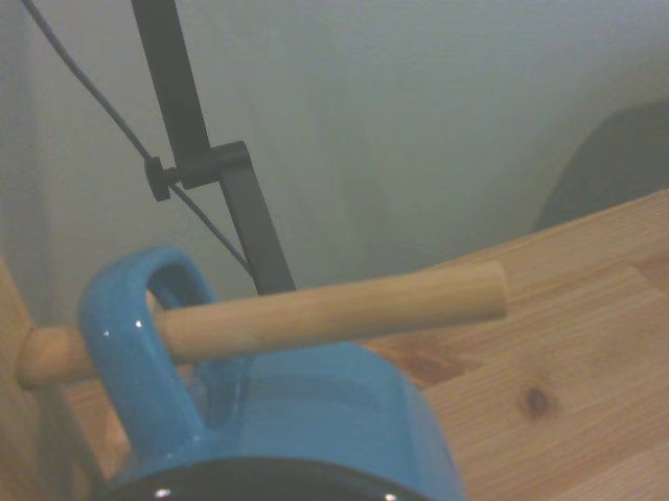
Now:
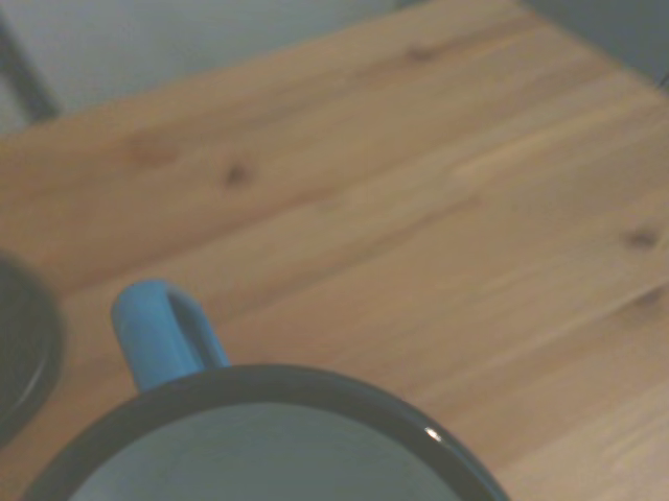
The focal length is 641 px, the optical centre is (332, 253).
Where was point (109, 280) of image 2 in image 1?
out of view
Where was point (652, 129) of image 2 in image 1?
out of view
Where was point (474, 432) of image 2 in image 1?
out of view
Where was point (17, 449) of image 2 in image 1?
out of view
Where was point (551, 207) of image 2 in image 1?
out of view
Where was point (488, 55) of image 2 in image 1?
out of view
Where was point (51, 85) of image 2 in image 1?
hidden
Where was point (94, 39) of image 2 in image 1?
[298, 186]
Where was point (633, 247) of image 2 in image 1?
out of view
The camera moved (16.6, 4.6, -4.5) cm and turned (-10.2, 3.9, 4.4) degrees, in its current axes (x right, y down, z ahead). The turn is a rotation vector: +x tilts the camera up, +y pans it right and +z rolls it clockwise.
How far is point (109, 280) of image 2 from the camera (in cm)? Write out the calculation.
Same point in image 1: out of view, so can't triangulate
Estimated depth ≈ 36.1 cm
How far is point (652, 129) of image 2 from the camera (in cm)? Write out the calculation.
Same point in image 1: out of view, so can't triangulate
Estimated depth ≈ 42.3 cm
